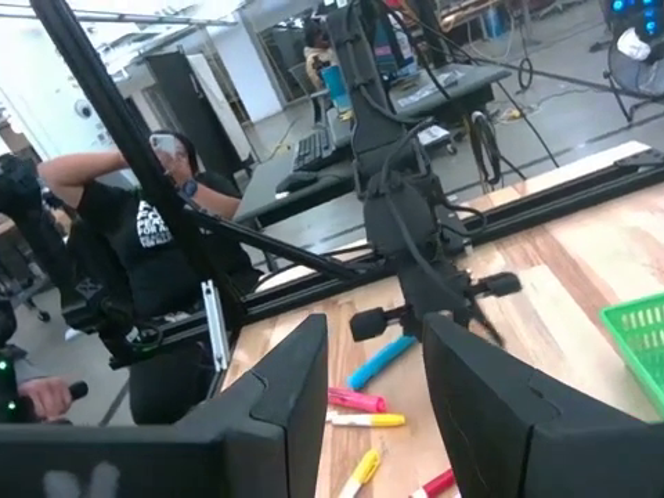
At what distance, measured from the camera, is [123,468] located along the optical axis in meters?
0.036

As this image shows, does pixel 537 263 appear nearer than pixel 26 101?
Yes

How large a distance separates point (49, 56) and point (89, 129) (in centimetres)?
64.2

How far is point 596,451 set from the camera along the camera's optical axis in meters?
0.046

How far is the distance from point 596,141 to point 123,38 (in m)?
3.993

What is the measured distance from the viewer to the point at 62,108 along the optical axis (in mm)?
3777

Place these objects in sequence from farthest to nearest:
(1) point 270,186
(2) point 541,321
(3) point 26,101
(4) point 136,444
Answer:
(3) point 26,101 > (1) point 270,186 > (2) point 541,321 > (4) point 136,444

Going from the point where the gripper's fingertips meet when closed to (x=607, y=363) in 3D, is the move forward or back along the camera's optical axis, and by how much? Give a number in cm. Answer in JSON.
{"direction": "forward", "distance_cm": 32.9}

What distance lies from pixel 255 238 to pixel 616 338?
1.681ft

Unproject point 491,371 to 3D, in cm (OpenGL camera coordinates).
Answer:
(2.6, -2.0, -7.4)

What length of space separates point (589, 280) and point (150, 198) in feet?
2.050

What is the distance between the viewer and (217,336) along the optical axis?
734mm

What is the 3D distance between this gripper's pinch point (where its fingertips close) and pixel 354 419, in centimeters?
42.4

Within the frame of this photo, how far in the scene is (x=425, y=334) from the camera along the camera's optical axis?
10.3cm

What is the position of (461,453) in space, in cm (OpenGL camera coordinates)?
(2.4, -3.8, -8.2)

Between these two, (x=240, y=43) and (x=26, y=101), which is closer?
(x=26, y=101)

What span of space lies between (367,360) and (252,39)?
4485 mm

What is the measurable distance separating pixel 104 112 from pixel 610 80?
130.86 inches

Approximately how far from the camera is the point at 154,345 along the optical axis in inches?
33.06

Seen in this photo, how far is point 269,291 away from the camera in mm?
843

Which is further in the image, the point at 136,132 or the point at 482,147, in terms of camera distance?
the point at 482,147

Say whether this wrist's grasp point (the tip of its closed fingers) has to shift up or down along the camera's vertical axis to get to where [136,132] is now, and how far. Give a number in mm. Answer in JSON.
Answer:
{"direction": "up", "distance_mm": 192}

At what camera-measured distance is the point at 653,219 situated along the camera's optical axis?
0.599 m

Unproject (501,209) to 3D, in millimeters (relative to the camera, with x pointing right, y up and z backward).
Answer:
(282, 66, -748)

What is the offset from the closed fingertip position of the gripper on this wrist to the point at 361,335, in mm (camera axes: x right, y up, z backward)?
(21, -74, -375)

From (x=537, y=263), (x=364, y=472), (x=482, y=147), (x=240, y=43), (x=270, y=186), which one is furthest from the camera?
(x=240, y=43)

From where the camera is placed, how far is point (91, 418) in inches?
96.32
